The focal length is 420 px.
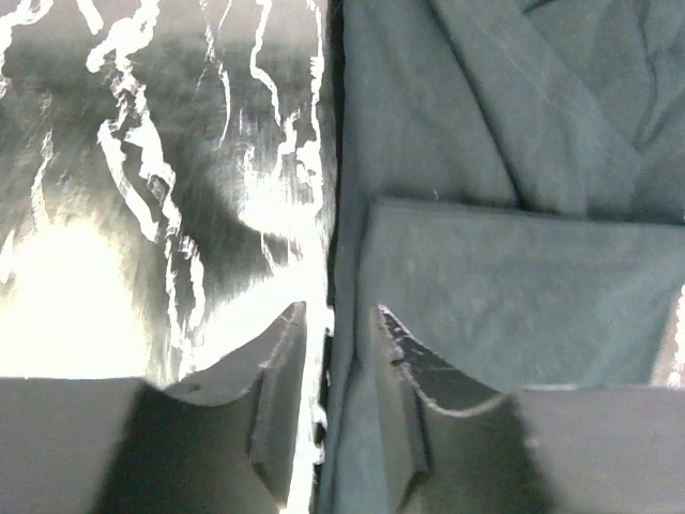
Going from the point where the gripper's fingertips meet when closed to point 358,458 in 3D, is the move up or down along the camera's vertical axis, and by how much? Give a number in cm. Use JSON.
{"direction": "down", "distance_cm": 8.9}

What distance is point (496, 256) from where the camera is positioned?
0.741ft

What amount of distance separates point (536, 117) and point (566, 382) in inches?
6.45

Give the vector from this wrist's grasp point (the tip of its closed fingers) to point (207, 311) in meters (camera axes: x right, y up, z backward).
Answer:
(-0.058, -0.003, -0.033)

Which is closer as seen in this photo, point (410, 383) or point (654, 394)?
point (654, 394)

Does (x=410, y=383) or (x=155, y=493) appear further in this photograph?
(x=410, y=383)

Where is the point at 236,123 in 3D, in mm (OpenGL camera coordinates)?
(-44, 56, -169)

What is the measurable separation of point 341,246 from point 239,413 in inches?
5.75

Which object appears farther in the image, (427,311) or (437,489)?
(427,311)

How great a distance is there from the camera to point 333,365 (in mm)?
214

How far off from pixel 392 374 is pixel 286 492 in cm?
4.4

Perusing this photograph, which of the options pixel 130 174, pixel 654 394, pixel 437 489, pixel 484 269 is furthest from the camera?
pixel 484 269

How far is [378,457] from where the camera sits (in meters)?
0.230

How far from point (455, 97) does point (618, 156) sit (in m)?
0.135

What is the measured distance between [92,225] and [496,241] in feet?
0.618

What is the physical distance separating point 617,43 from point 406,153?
156 mm

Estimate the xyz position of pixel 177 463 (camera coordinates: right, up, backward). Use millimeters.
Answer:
(-18, -22, -45)

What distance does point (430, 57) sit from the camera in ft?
0.647

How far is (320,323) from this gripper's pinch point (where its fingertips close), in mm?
59

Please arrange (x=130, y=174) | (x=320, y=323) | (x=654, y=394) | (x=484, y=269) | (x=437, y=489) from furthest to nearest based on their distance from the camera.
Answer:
(x=484, y=269) > (x=320, y=323) > (x=130, y=174) > (x=437, y=489) > (x=654, y=394)

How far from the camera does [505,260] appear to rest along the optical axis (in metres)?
0.228

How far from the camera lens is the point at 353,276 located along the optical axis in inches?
8.13

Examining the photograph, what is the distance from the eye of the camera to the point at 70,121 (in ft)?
0.481

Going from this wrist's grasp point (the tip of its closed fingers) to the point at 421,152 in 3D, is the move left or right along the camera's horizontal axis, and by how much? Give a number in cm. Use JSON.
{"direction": "right", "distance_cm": 4.0}

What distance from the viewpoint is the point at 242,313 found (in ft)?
0.620

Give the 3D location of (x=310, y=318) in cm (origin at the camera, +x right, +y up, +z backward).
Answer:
(-1.6, -2.8, -20.3)

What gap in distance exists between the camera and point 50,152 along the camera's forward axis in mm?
147
